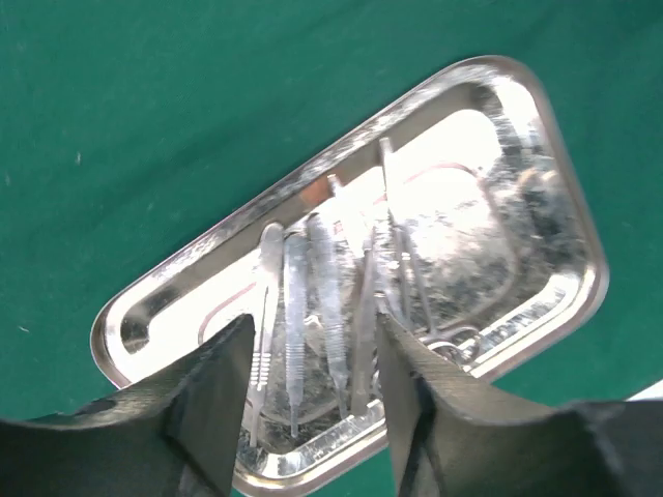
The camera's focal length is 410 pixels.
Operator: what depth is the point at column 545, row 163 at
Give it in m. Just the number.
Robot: 0.199
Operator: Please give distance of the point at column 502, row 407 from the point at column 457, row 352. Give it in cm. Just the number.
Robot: 17.6
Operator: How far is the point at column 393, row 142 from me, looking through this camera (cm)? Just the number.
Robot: 18.6
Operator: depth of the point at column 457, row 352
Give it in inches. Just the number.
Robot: 9.2
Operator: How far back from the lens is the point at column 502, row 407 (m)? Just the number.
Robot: 0.066
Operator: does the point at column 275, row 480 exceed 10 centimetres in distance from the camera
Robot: Yes
